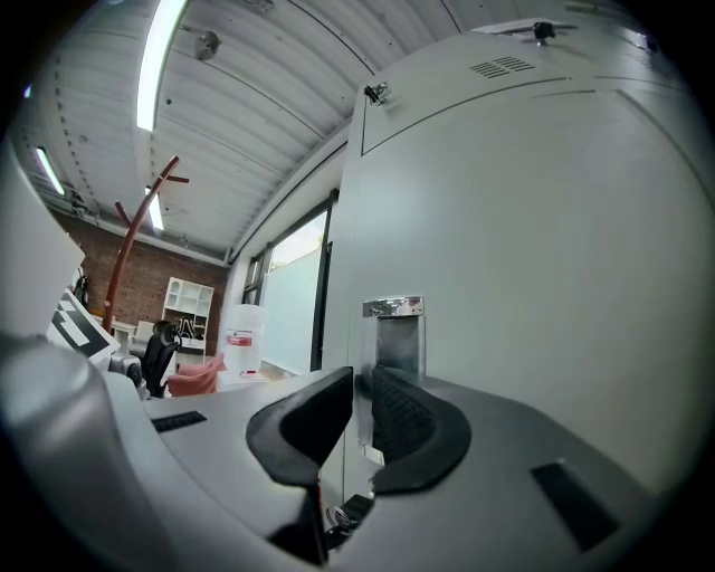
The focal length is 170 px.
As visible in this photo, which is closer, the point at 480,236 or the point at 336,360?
the point at 480,236

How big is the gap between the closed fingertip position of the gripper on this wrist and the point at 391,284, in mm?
61

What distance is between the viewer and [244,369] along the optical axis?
0.882 metres

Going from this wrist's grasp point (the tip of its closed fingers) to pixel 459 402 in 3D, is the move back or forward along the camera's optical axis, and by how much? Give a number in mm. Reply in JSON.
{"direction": "back", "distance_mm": 52}

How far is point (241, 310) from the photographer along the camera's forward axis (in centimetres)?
100.1

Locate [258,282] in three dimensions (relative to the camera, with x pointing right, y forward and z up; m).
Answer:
(-1.656, 2.547, 0.030)

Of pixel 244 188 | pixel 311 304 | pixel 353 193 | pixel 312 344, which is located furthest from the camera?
pixel 244 188

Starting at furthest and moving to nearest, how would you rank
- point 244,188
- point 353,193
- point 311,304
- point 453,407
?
point 244,188
point 311,304
point 353,193
point 453,407

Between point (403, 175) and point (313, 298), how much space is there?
145.6 centimetres

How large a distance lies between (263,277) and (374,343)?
2845 millimetres

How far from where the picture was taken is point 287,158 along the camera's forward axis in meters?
1.490

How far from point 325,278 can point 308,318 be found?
0.437 meters

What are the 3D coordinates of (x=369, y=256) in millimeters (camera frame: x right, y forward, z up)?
(8, 131, 22)

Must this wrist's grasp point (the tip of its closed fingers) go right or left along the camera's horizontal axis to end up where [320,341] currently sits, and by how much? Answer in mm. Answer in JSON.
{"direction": "left", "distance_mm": 277}

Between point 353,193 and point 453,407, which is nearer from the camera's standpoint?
point 453,407

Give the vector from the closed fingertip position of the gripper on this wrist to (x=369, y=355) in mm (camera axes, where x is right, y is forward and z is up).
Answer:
(14, 5, 3)

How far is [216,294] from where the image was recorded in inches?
122.78

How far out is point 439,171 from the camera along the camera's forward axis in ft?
0.369

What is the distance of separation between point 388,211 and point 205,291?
444.6 cm

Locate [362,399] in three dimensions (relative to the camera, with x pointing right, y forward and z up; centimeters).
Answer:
(0.2, 10.5, -8.1)

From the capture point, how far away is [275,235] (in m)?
2.460

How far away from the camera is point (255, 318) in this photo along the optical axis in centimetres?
102.7

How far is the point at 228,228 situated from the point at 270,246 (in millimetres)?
987

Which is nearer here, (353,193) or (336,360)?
(336,360)

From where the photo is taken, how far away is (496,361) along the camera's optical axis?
72 mm

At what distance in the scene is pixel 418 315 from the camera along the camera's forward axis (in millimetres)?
103

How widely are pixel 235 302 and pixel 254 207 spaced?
185.5cm
